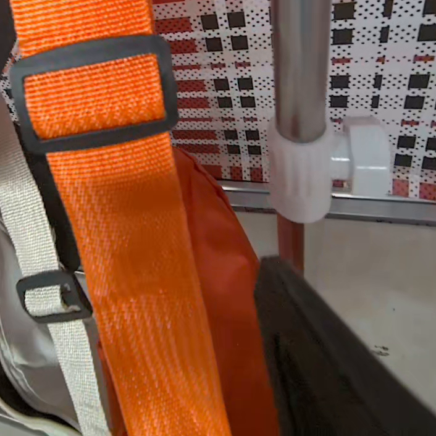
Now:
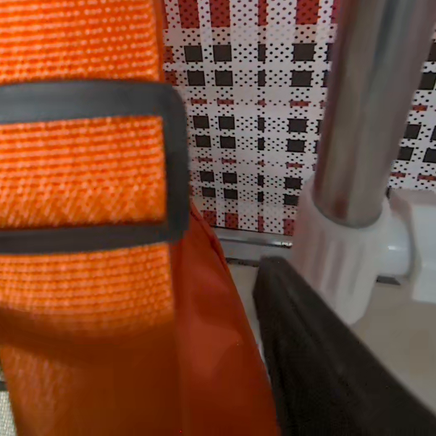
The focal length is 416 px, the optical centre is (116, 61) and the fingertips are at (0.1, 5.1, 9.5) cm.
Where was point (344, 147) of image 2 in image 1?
[291, 80]
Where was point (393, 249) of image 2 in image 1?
[337, 160]
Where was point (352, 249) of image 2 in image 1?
[303, 160]
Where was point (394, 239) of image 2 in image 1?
[337, 151]
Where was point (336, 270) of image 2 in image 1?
[295, 178]
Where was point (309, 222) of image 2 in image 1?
[273, 143]
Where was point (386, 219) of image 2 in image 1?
[329, 135]
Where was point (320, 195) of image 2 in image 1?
[280, 122]
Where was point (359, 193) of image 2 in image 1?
[304, 115]
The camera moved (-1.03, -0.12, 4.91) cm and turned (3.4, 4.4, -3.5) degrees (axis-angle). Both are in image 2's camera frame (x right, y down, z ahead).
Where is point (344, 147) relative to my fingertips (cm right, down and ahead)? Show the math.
In image 1: (291, 80)
Lens distortion: small
With the camera's turn undone = (291, 80) rotated by (-3.4, -4.4, 3.5) degrees = (253, 113)
Shift in x = 253 - 344 = -91 px
Pixels from centre = 253 - 116 = 137 px
Depth = (focal length · move right - pixels from centre · move ahead) / shift = (416 · (-1.03) - 137 · 4.91) / (-91) = (-428.48 - 672.67) / (-91) = -1101.15 / (-91) = 12.1 cm
Right of the camera ≈ 6.6 cm
Down from the camera ≈ 2.3 cm
Offset = (right, down, depth) - fingertips = (6.6, 2.3, 12.1) - (0.1, 5.1, 9.5) = (6.5, -2.8, 2.6) cm
Between the fingers? no
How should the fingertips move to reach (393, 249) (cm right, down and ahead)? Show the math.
In image 1: (337, 160)
Lens distortion: small
With the camera's turn undone = (337, 160) rotated by (-3.4, -4.4, 3.5) degrees = (294, 195)
Shift in x = 294 - 393 = -99 px
Pixels from centre = 294 - 116 = 178 px
Depth = (focal length · move right - pixels from centre · move ahead) / shift = (416 · (-1.03) - 178 · 4.91) / (-99) = (-428.48 - 873.98) / (-99) = -1302.46 / (-99) = 13.2 cm
Right of the camera ≈ 8.8 cm
Down from the camera ≈ 5.6 cm
Offset = (right, down, depth) - fingertips = (8.8, 5.6, 13.2) - (0.1, 5.1, 9.5) = (8.7, 0.5, 3.7) cm
Between the fingers? no
